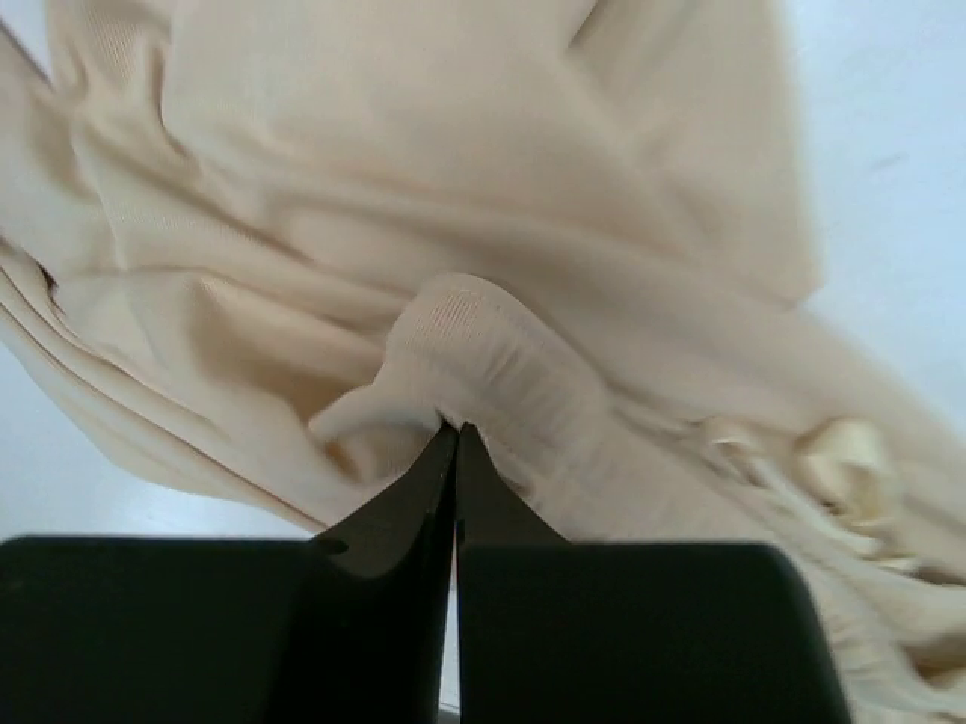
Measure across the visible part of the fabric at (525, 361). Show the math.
True span ≈ 30.5 cm
Edges: (23, 361), (867, 361)
Span in the image = 867 − 23 = 844 px
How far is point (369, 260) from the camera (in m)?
0.19
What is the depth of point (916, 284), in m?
0.18
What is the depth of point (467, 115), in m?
0.17
